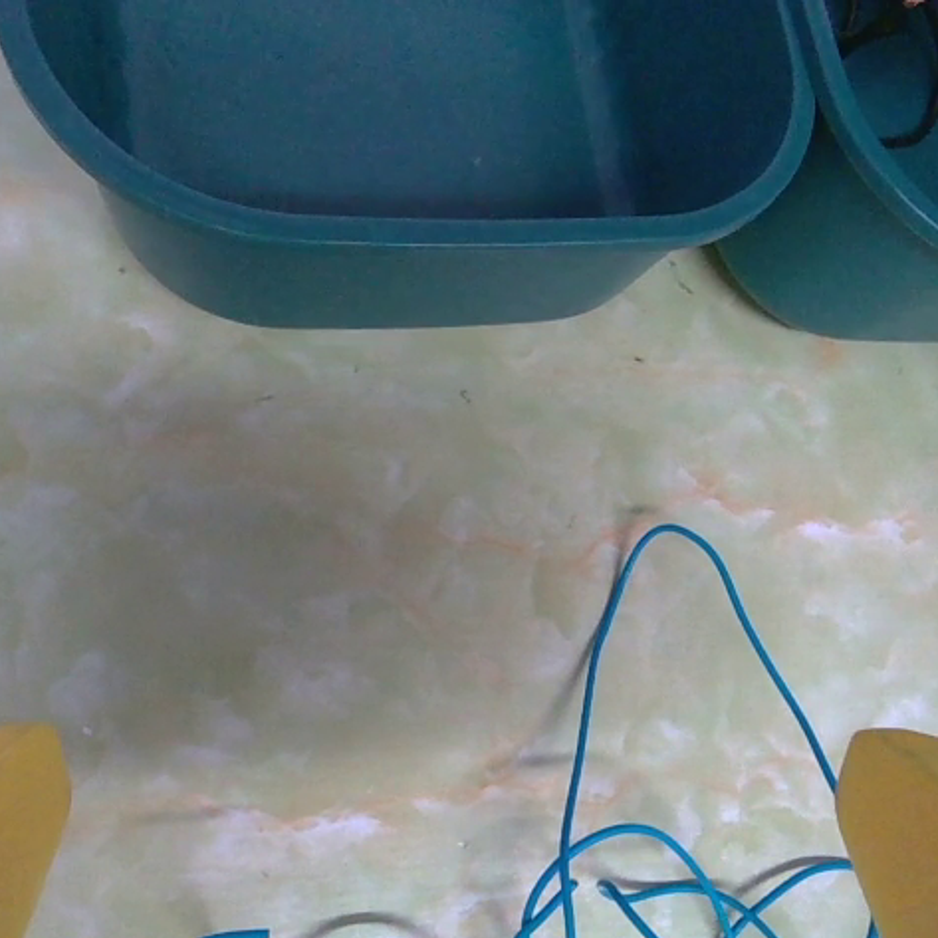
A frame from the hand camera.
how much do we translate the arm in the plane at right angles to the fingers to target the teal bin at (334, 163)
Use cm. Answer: The move is 3.3cm to the left and 4.4cm up.
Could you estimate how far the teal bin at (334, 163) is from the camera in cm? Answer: That's 20.7cm.
